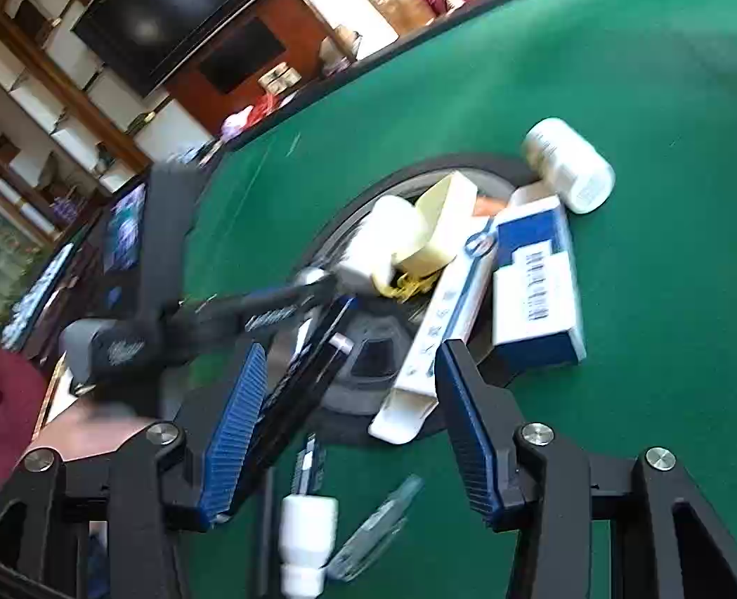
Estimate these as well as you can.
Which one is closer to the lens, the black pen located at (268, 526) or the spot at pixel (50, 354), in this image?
The black pen located at (268, 526)
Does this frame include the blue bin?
No
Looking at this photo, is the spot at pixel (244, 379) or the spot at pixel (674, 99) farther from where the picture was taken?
The spot at pixel (674, 99)
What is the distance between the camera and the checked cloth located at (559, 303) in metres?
Not in this picture
